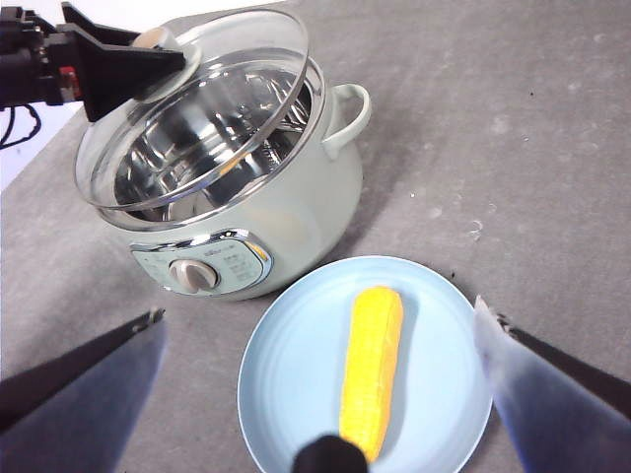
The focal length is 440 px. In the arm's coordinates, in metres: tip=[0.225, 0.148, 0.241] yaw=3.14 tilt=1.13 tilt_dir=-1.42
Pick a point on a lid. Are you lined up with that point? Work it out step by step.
Lid: pixel (198, 108)
Where the gripper would land if it went straight down: below the image
Gap right in the image ~ -0.170 m
Gap up in the image ~ 0.347 m
Image right, in the arm's axes = (cos(yaw), sin(yaw)) = (cos(3.14), sin(3.14)) = (-1.000, 0.002)
Image up, in the arm's axes = (-sin(yaw), cos(yaw)) = (-0.002, -1.000)
Move = gap right * image right + gap up * image up = -0.170 * (-1.000, 0.002) + 0.347 * (-0.002, -1.000) = (0.169, -0.347) m
Goal = tip + move = (0.225, 0.148) + (0.169, -0.347) = (0.394, -0.199) m
Length of the move = sqrt(0.169**2 + (-0.347)**2) = 0.386 m
Lined up (within 0.02 m)? 0.386 >= 0.02, so no
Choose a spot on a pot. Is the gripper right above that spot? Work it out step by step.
Pot: pixel (267, 218)
Where the gripper would land if it went straight down: below the image
Gap right in the image ~ -0.083 m
Gap up in the image ~ 0.179 m
Image right, in the arm's axes = (cos(yaw), sin(yaw)) = (cos(3.14), sin(3.14)) = (-1.000, 0.002)
Image up, in the arm's axes = (-sin(yaw), cos(yaw)) = (-0.002, -1.000)
Move = gap right * image right + gap up * image up = -0.083 * (-1.000, 0.002) + 0.179 * (-0.002, -1.000) = (0.083, -0.179) m
Goal = tip + move = (0.225, 0.148) + (0.083, -0.179) = (0.308, -0.031) m
Length of the move = sqrt(0.083**2 + (-0.179)**2) = 0.197 m
Lined up (within 0.02 m)? 0.197 >= 0.02, so no
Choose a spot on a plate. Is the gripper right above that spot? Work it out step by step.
Plate: pixel (295, 374)
Where the gripper would land if it went straight down: below the image
Gap right in the image ~ -0.093 m
Gap up in the image ~ 0.094 m
Image right, in the arm's axes = (cos(yaw), sin(yaw)) = (cos(3.14), sin(3.14)) = (-1.000, 0.002)
Image up, in the arm's axes = (-sin(yaw), cos(yaw)) = (-0.002, -1.000)
Move = gap right * image right + gap up * image up = -0.093 * (-1.000, 0.002) + 0.094 * (-0.002, -1.000) = (0.093, -0.094) m
Goal = tip + move = (0.225, 0.148) + (0.093, -0.094) = (0.318, 0.054) m
Length of the move = sqrt(0.093**2 + (-0.094)**2) = 0.132 m
Lined up (within 0.02 m)? 0.132 >= 0.02, so no
